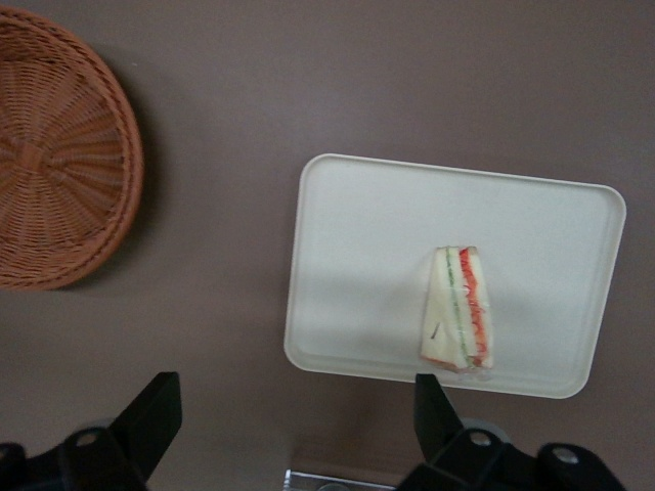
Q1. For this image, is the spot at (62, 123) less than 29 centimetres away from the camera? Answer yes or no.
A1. no

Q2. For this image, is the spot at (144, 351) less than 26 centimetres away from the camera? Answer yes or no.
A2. no

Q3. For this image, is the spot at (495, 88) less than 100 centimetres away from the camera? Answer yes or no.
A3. yes

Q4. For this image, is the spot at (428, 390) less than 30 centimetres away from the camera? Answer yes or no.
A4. yes

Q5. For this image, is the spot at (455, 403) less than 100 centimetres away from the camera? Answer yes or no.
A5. yes

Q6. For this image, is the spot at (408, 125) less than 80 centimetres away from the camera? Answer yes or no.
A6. yes

